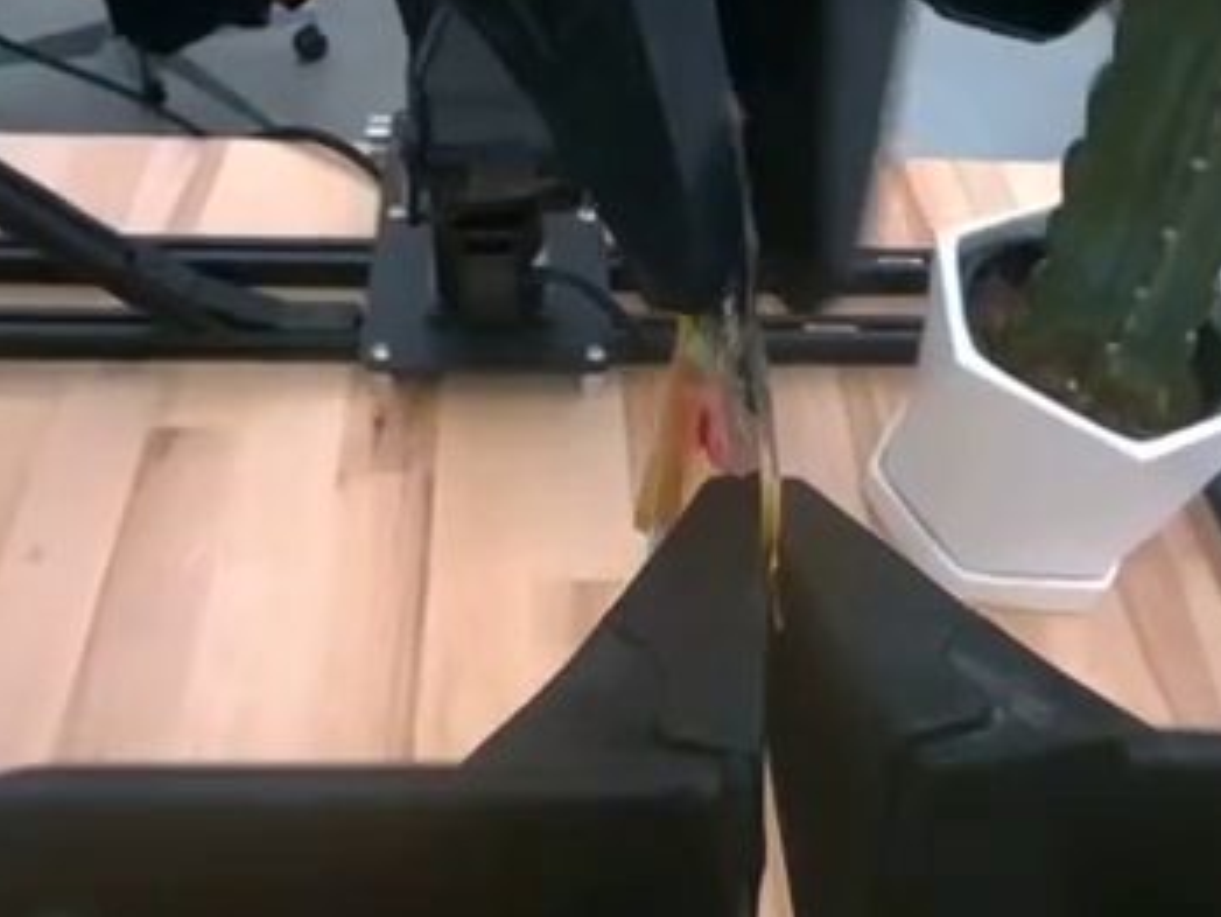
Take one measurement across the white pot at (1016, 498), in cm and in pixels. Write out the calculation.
Real size ≈ 12.2 cm
Edge pixels: (914, 378), (1219, 471)
Size in pixels = √((1219 − 914)² + (471 − 378)²) = 319 px
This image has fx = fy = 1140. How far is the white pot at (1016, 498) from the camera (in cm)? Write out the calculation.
Depth = focal length × real size / size in pixels = 1140 × 12.2 / 319 = 43.6 cm
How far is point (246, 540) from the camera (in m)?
0.505
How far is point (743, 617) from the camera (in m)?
0.075
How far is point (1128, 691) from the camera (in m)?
0.492
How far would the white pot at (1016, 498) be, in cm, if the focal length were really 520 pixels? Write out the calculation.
Depth = focal length × real size / size in pixels = 520 × 12.2 / 319 = 19.9 cm
